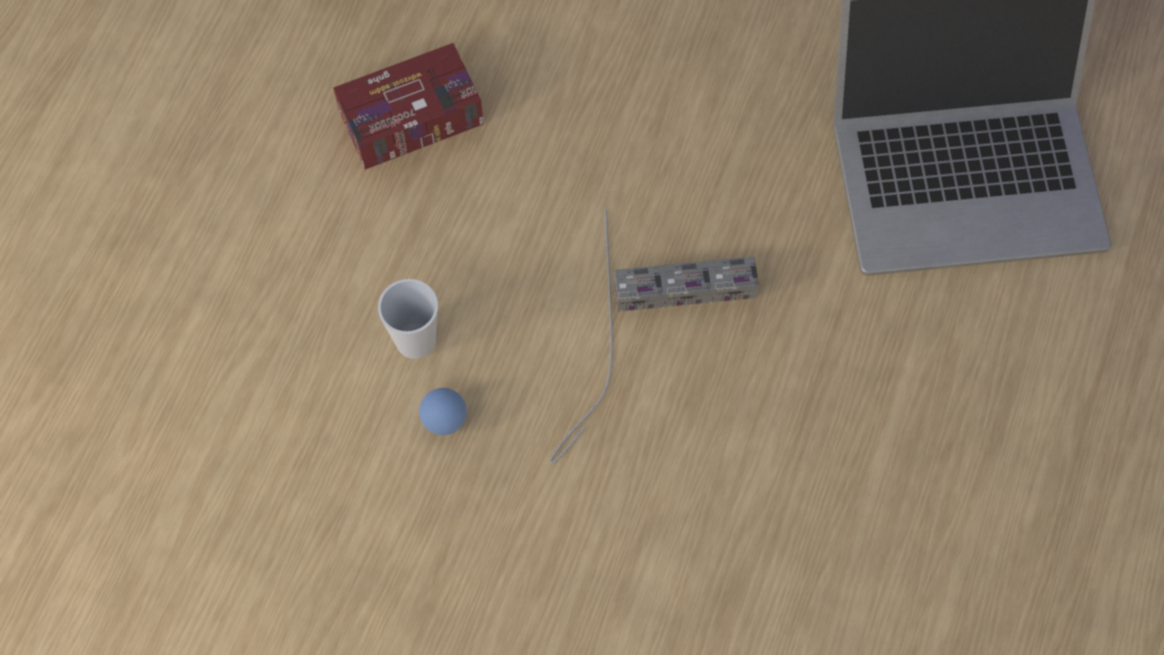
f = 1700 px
Input: The point at (699, 292) — depth?
Output: The point at (699, 292) appears at a camera distance of 2.08m.
Input: From this vantage point, how far off is the cup at (410, 314)?
Output: Relative to the camera, the cup at (410, 314) sits at a depth of 2.08m.
Input: What is the distance between the camera and the point at (969, 78)?
Output: The point at (969, 78) sits 2.17m from the camera.
